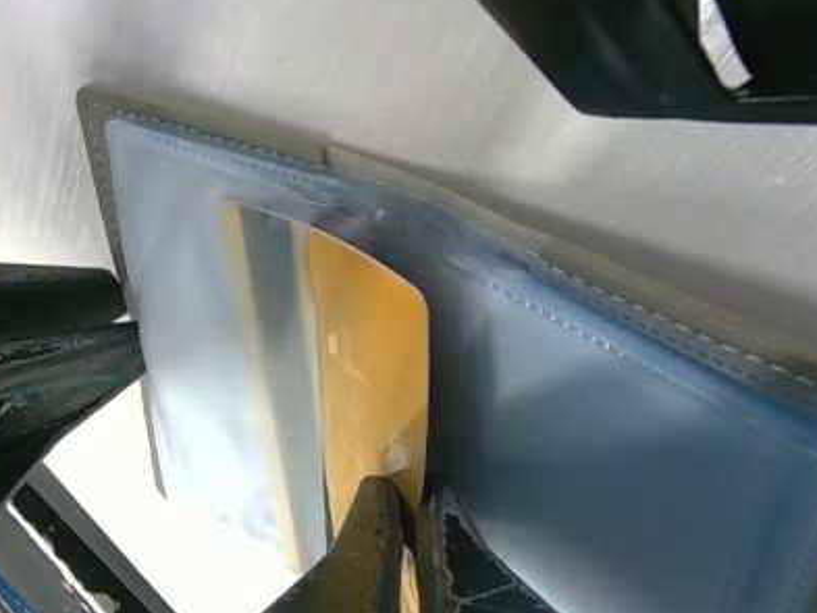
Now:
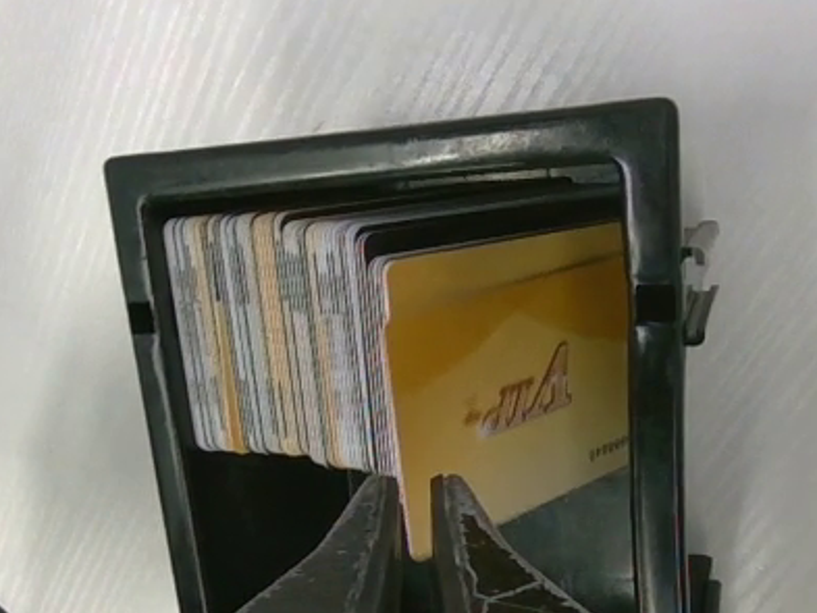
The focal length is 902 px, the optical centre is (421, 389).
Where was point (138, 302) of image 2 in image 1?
moved
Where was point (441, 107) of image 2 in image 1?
out of view
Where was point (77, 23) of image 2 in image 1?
out of view
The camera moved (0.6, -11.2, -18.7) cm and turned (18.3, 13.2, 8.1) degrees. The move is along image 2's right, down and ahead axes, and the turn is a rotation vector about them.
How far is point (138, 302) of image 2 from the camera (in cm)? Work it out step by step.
Same point in image 1: it moved, so can't triangulate
Depth ~ 20.0 cm
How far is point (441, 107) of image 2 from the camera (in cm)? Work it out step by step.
Same point in image 1: out of view, so can't triangulate
Depth ~ 24.0 cm
